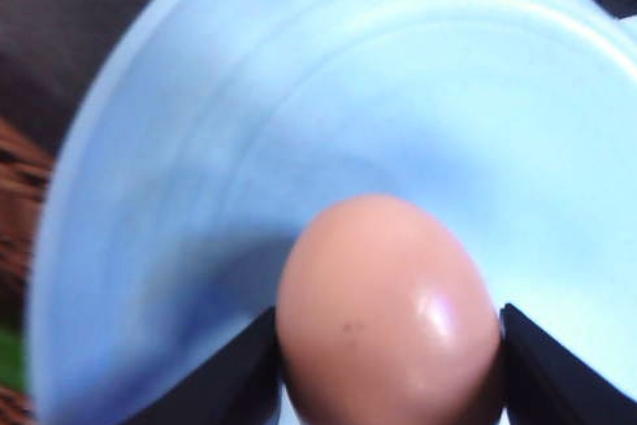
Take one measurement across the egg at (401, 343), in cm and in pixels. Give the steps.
Actual span ≈ 3.9 cm
Opposite edges: (280, 343), (498, 343)
Span in the image = 498 - 280 = 218 px
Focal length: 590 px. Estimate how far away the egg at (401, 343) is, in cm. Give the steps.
Distance from the camera = focal length × actual span / span in the image = 590 × 3.9 / 218 = 10.6 cm
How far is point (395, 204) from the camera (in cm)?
11.3
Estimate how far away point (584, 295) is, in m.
0.172
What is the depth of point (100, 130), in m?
0.119
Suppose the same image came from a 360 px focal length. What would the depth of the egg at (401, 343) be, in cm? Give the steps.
Distance from the camera = focal length × actual span / span in the image = 360 × 3.9 / 218 = 6.4 cm
